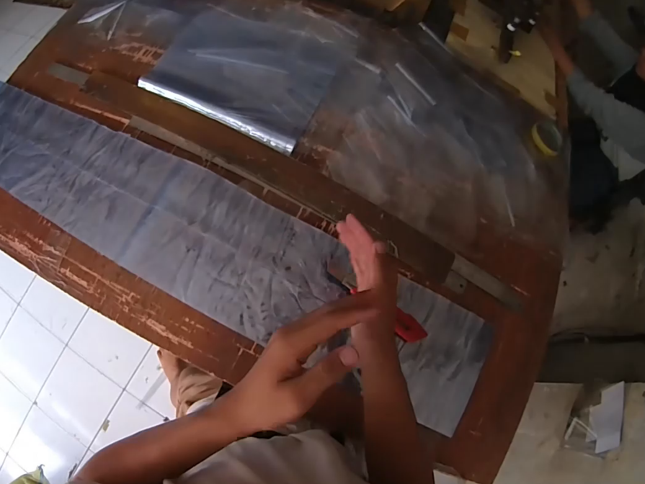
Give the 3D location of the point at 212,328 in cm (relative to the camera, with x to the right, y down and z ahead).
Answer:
(-16.2, 12.9, 54.6)

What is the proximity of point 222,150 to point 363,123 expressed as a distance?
26.2 centimetres

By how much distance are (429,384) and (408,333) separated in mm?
92

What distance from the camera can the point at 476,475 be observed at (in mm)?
549

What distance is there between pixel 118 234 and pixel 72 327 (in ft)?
4.02

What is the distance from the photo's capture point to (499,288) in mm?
651

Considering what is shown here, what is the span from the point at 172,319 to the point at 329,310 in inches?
12.80

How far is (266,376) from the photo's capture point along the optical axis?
287 millimetres

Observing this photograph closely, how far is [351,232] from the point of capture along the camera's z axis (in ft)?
1.53

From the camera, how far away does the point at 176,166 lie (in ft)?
1.90

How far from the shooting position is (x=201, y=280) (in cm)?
55.0

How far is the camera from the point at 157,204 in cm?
56.2

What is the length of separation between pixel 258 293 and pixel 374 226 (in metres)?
0.22

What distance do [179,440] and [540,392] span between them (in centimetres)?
95.2

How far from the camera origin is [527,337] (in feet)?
2.09

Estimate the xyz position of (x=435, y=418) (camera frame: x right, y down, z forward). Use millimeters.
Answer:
(192, 276, 556)

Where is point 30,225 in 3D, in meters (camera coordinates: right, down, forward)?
(-0.508, -0.038, 0.534)

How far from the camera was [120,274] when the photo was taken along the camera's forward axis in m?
0.54
